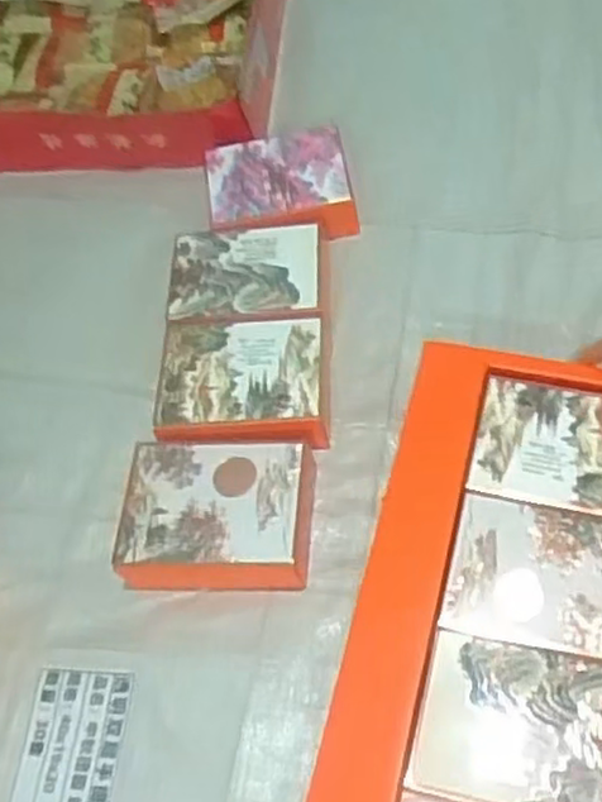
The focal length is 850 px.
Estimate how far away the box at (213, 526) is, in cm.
62.9
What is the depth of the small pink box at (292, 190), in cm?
78.3
